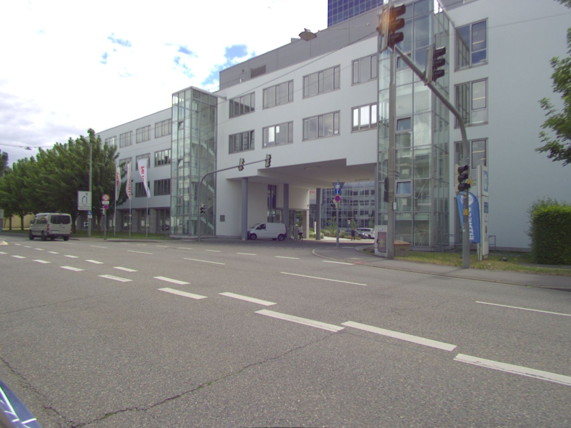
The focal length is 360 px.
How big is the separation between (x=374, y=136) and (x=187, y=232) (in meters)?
21.2

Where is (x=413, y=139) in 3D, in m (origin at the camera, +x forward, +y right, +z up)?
(20.59, 7.38, 4.18)

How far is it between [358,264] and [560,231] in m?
8.54

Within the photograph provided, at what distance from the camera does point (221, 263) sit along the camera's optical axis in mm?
11722

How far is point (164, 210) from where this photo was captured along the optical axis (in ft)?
148

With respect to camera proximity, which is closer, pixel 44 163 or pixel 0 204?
pixel 44 163

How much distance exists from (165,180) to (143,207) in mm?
4673

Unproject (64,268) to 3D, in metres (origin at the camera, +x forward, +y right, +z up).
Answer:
(9.79, -6.12, -1.46)

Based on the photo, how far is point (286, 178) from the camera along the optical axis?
3838cm

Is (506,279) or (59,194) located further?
(59,194)

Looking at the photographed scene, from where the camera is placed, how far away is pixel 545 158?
20163 millimetres

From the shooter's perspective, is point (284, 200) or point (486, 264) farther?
point (284, 200)

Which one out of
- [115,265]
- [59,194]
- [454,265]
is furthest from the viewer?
[59,194]

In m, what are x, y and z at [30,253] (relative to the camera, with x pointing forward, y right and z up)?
(14.22, -10.26, -1.56)

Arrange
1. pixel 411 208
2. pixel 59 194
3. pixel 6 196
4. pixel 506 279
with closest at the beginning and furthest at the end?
pixel 506 279, pixel 411 208, pixel 59 194, pixel 6 196

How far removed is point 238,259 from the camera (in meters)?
13.0

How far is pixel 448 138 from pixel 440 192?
13.6 feet

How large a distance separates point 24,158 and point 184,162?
1742 inches

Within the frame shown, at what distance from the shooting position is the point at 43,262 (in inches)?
447

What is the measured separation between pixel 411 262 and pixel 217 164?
27.5 m

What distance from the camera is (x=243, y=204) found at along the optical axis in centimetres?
3610

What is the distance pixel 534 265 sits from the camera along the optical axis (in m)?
11.3

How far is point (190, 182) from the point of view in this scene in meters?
33.9
